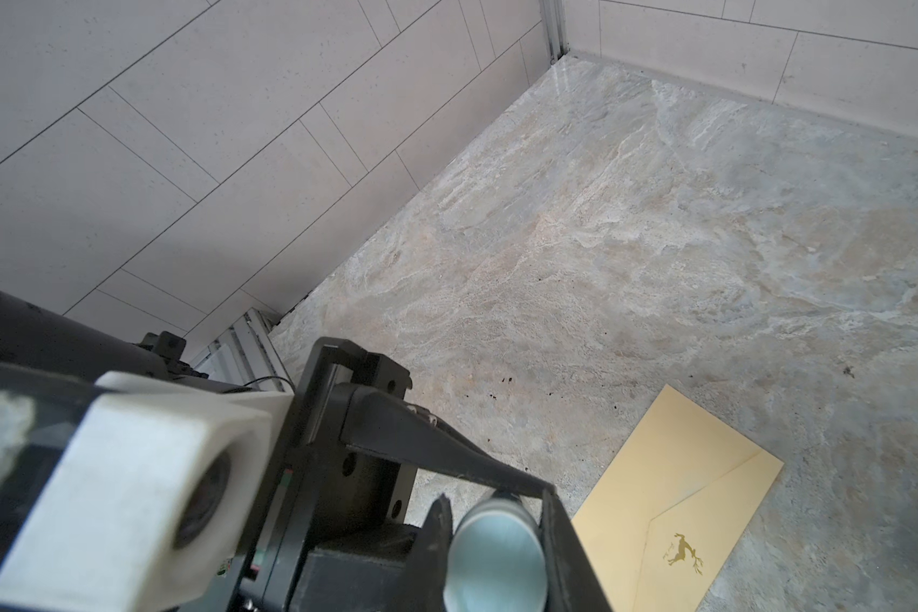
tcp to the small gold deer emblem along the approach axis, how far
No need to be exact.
5 in.
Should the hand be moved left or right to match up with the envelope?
Right.
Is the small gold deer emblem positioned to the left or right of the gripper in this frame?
Right.
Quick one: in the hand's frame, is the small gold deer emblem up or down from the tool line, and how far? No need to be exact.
Down: 9 in.
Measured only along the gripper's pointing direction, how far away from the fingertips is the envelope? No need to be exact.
6 in.
